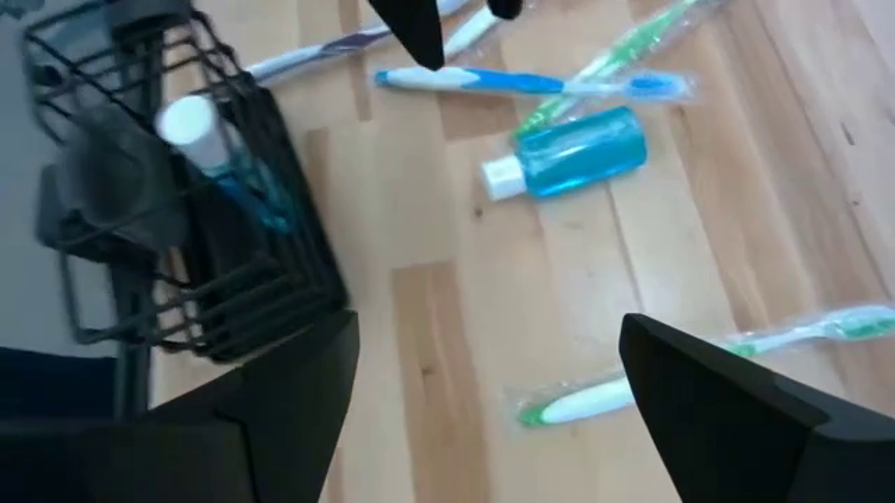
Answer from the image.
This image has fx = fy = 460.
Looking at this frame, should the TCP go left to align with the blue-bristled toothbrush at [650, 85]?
no
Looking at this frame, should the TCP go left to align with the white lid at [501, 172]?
no
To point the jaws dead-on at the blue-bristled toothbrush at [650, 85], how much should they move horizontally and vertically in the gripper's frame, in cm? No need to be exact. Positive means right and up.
[10, 5]
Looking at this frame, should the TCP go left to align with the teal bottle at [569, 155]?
no
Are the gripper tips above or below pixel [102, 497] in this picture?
above
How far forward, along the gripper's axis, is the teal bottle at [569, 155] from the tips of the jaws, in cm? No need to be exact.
16
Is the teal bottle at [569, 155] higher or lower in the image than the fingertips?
higher
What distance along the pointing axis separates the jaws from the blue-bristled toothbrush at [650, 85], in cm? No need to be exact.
17
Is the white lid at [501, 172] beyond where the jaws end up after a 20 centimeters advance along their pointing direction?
no
